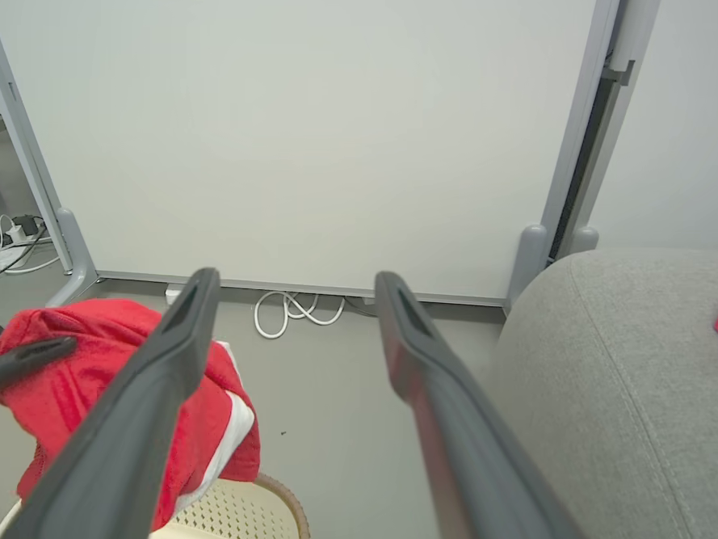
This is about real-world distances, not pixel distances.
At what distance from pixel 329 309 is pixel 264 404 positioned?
278 millimetres

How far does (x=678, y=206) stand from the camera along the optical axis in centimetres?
68.3

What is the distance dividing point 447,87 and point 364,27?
0.151 m

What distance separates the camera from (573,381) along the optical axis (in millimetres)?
345

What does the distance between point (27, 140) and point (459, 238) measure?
87.4cm

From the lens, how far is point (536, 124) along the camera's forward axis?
2.059 ft

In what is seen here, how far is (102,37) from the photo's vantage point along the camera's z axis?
58.2 centimetres

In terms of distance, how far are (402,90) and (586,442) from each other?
0.510 metres

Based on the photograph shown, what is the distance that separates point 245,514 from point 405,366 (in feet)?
1.521

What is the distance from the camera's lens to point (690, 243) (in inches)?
28.25

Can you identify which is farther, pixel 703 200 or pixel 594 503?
pixel 703 200

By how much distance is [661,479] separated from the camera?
25.0cm

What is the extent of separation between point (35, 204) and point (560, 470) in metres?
1.871

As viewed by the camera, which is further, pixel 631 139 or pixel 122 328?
pixel 631 139

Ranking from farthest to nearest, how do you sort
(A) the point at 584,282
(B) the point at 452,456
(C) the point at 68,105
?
(C) the point at 68,105
(A) the point at 584,282
(B) the point at 452,456

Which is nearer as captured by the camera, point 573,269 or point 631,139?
point 573,269

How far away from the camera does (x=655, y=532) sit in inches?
9.19

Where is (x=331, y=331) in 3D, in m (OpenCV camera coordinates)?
(-0.060, 0.130, 0.831)

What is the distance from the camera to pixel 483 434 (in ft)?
0.219

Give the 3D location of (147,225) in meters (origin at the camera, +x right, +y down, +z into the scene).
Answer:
(-0.448, -0.094, 0.779)

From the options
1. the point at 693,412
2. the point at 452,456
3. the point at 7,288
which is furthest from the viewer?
the point at 7,288

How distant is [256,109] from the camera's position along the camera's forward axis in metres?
0.637

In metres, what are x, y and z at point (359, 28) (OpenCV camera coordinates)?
(0.001, -0.349, 0.565)
